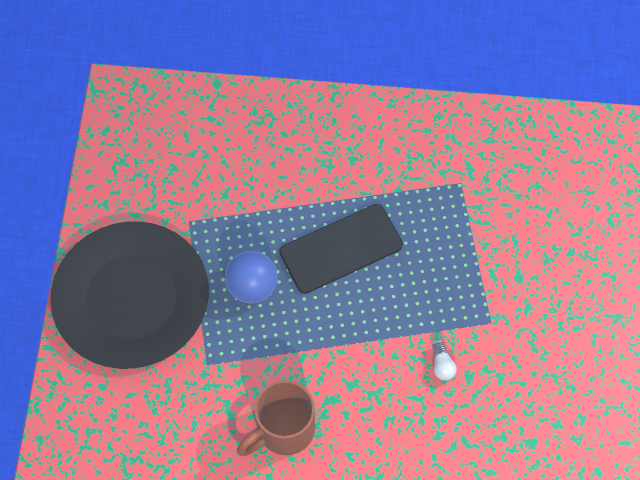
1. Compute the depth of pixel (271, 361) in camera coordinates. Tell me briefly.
5.6 ft.
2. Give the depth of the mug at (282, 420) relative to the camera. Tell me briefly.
Approximately 5.5 ft.
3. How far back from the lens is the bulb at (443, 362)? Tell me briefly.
Close to 5.5 ft.
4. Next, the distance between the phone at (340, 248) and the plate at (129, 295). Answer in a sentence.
My estimate is 0.9 ft.
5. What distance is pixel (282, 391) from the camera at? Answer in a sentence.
It's 5.4 ft away.
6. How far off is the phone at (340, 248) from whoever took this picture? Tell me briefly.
5.8 ft from the camera.
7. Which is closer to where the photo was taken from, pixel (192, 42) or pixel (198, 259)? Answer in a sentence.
I'd say pixel (198, 259).
